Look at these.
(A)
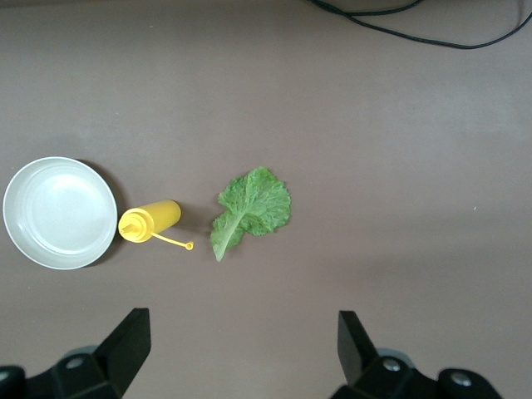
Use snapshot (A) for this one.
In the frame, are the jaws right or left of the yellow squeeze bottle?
Right
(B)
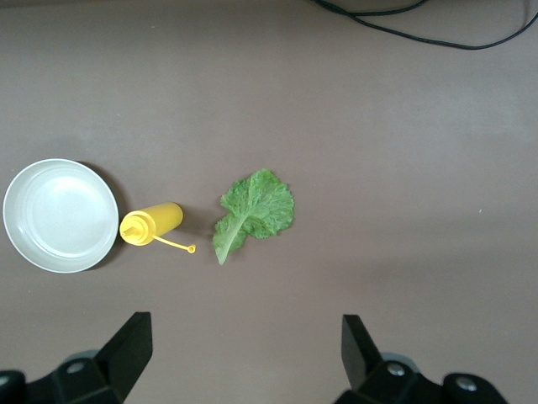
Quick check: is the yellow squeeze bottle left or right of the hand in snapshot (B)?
Left
